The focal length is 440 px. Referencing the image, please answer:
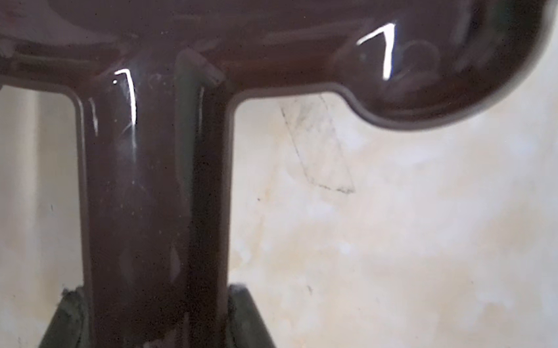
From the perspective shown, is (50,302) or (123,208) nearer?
(123,208)

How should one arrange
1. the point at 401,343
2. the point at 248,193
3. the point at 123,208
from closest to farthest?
the point at 123,208
the point at 248,193
the point at 401,343

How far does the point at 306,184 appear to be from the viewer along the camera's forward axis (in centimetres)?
14.3

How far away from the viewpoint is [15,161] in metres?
0.132

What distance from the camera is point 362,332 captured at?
0.169 meters

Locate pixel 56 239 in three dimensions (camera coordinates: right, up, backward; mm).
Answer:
(-77, -23, -147)

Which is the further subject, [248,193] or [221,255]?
[248,193]

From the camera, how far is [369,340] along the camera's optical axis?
17.1 centimetres

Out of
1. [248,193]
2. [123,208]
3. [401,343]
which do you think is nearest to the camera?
[123,208]

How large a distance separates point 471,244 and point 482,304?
0.020 meters

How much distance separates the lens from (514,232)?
154mm

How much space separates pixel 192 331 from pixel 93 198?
2.8 cm

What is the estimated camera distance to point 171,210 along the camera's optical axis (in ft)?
0.276

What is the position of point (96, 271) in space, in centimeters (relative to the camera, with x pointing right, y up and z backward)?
(-3.4, -1.7, -8.3)

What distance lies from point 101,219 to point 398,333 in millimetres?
117

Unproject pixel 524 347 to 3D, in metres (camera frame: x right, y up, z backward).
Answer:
(0.069, -0.045, -0.174)

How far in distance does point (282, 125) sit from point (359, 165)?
0.080ft

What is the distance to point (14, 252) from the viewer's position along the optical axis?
5.87 inches

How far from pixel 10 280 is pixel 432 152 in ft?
0.479

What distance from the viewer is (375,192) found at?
146 mm

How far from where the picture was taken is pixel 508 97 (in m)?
0.135
